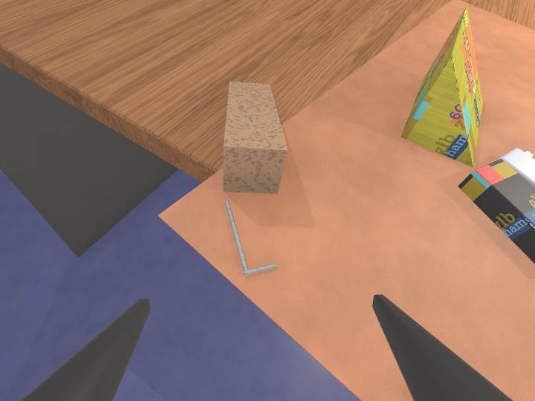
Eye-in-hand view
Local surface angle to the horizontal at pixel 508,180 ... 0°
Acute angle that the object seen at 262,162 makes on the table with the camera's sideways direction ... 88°
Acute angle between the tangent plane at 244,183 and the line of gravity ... 0°
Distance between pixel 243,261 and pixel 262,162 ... 6.7 cm
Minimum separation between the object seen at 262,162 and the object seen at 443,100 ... 12.4 cm
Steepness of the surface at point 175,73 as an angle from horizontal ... 0°
